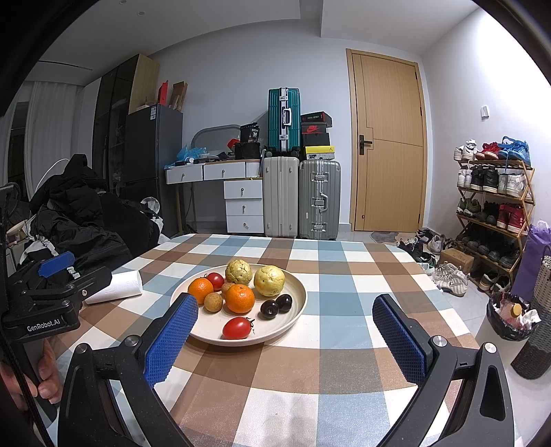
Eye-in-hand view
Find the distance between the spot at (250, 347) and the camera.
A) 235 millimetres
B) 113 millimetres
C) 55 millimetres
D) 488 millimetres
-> A
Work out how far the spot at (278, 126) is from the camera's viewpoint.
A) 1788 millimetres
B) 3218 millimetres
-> A
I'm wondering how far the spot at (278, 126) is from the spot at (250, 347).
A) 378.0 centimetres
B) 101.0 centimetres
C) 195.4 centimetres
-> C
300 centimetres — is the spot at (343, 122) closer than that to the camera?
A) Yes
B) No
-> A
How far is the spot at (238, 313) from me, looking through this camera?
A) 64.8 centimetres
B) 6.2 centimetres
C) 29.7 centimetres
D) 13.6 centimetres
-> C
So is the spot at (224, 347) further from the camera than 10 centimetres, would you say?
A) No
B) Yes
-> B
